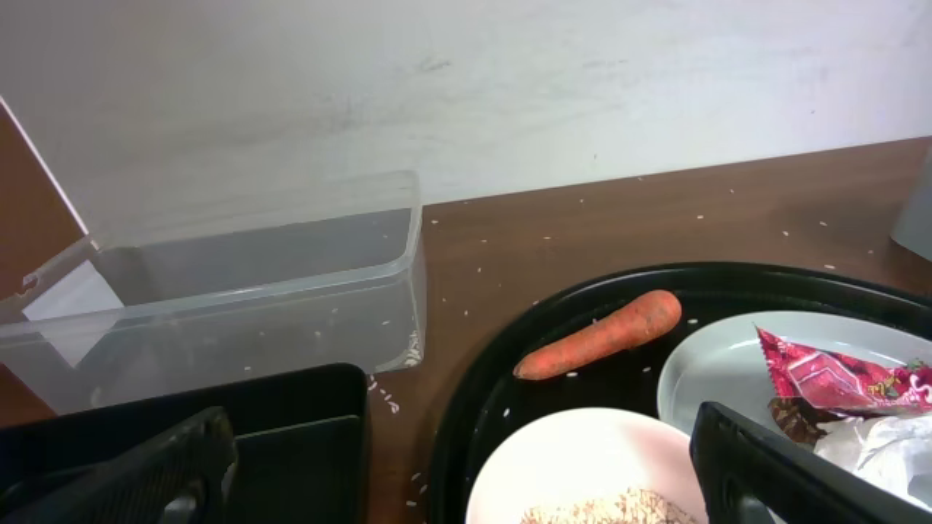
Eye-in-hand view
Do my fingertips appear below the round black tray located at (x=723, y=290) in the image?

yes

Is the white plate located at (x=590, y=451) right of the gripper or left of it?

right

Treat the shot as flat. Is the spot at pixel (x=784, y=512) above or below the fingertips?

below

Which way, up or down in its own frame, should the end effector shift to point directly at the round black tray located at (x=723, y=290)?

down

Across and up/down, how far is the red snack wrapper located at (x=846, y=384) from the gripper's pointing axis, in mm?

right 203 mm; down 97 mm

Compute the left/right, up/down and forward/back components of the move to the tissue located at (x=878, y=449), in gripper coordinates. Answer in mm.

right 188 mm; down 97 mm; forward 83 mm

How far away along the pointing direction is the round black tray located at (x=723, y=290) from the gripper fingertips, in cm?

25.9 cm

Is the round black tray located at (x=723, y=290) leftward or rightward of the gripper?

right

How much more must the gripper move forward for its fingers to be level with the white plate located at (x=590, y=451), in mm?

100 mm

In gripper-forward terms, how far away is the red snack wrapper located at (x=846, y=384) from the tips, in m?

0.126 m

